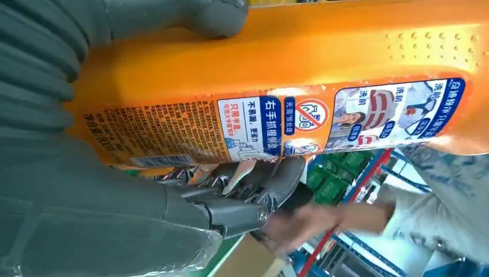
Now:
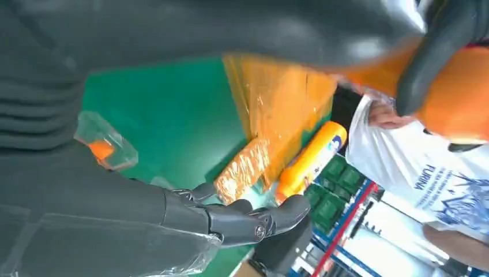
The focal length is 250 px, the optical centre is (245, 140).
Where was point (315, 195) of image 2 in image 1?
[317, 176]
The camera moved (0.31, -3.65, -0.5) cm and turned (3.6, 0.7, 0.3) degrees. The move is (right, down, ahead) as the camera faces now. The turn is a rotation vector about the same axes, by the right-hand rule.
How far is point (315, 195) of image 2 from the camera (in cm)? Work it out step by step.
Match in image 1: (317, 176)
Lens distortion: small
Without the rotation = (317, 176) rotated by (-3.6, -0.7, -0.3) degrees = (315, 192)
Shift in y = 192 − 195 = -3 px, too small to triangulate
Depth by eye ≈ 305.9 cm
